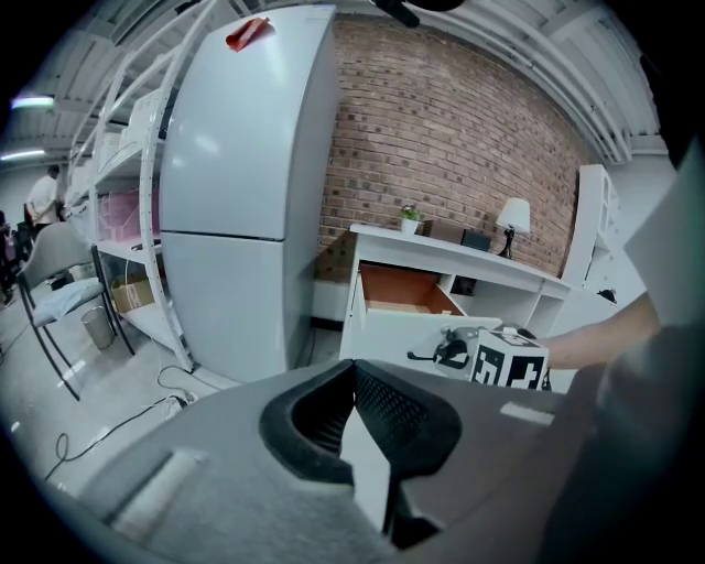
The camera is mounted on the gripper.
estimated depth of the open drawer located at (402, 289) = 0.54 metres
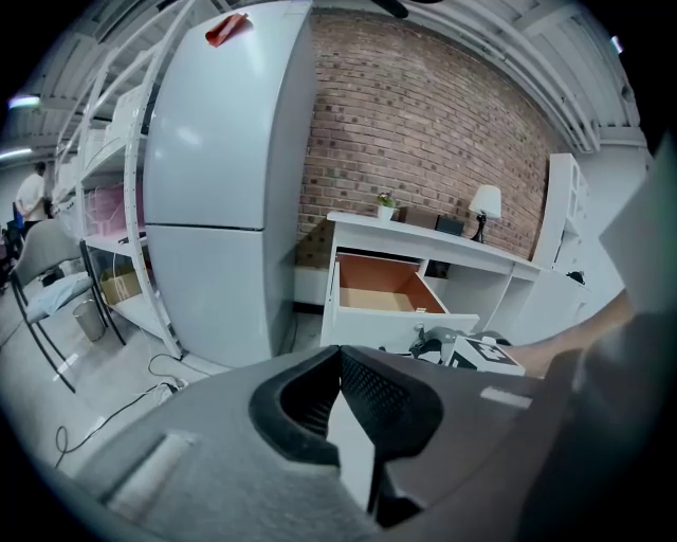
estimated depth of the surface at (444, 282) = 1.06 metres
